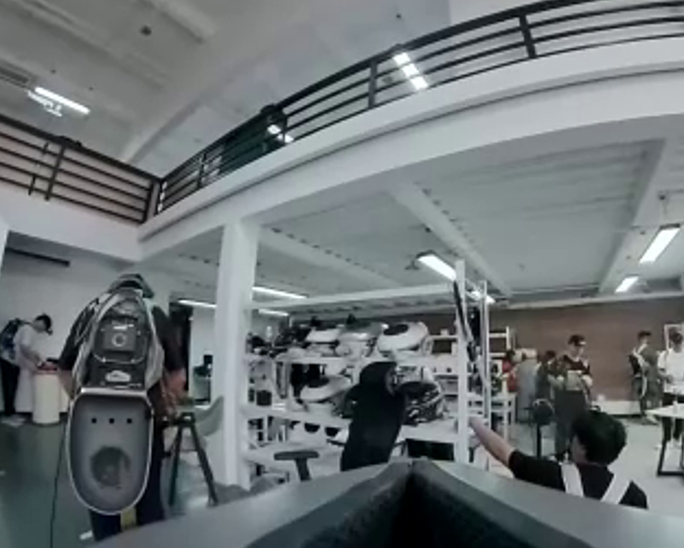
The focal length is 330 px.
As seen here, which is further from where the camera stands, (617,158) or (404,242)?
(404,242)

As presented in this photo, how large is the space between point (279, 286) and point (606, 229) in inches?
206.89

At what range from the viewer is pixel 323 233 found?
4013mm

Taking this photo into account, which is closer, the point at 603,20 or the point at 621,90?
the point at 621,90

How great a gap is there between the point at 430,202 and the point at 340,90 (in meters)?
1.29

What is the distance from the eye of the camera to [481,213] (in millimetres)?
3177

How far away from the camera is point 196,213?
355.0 centimetres

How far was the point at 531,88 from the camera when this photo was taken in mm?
1550

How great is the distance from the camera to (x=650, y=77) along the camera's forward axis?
3.845 ft

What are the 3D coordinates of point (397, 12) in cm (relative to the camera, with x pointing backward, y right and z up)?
(-431.6, 67.0, 399.4)

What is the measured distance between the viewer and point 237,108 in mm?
6466

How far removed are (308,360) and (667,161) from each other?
2905 mm

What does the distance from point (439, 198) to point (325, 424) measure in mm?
2186

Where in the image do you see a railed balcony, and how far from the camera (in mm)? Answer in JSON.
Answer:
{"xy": [590, 16], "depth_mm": 1608}

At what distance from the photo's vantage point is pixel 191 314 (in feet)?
24.62

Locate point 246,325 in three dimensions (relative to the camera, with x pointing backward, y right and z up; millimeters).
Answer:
(-2919, -845, -444)

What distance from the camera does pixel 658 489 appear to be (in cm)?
190.7

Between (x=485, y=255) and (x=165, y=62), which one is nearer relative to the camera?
(x=485, y=255)
